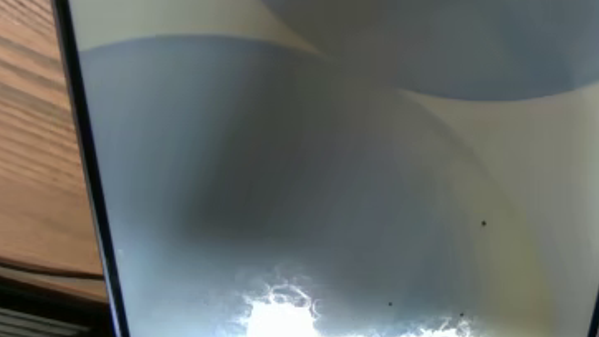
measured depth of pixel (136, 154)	0.072 m
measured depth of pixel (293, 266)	0.075 m
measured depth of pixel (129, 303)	0.080 m
